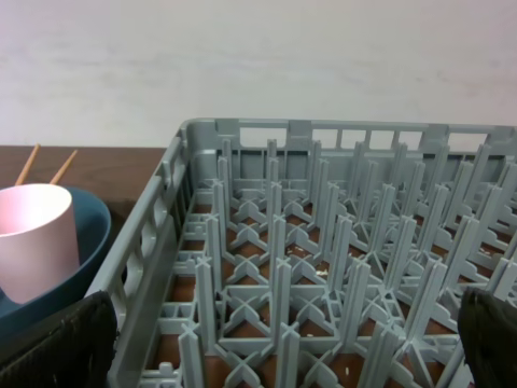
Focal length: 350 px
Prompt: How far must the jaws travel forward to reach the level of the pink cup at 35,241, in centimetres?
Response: 14.6cm.

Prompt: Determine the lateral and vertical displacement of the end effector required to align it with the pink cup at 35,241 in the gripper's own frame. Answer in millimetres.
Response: Left by 182mm, down by 69mm.

